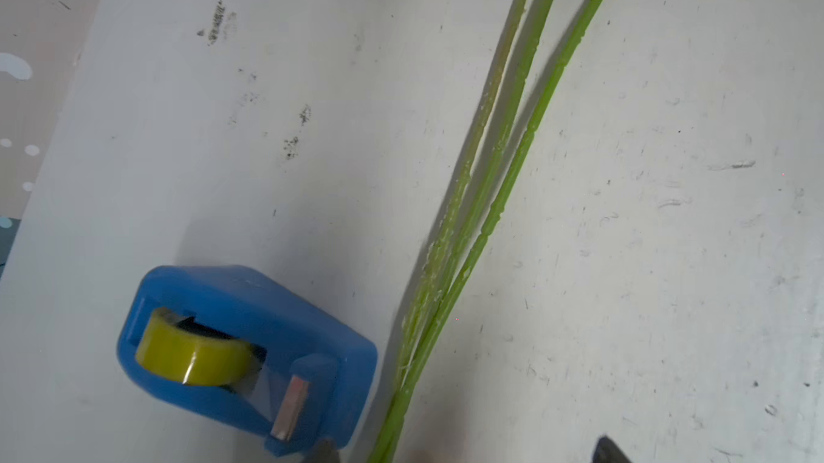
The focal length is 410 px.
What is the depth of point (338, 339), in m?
0.20
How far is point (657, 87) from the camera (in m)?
0.19
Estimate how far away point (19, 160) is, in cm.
34.8
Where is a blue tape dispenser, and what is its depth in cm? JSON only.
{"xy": [230, 349], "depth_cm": 18.4}
